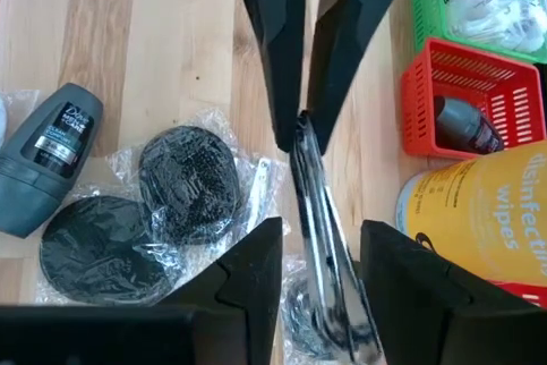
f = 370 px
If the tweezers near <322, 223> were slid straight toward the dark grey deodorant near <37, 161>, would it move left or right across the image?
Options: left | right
left
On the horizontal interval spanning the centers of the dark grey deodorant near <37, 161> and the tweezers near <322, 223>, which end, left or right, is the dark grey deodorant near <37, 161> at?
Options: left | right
left
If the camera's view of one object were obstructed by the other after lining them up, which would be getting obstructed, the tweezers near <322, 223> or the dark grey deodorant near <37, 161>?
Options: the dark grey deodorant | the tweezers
the dark grey deodorant
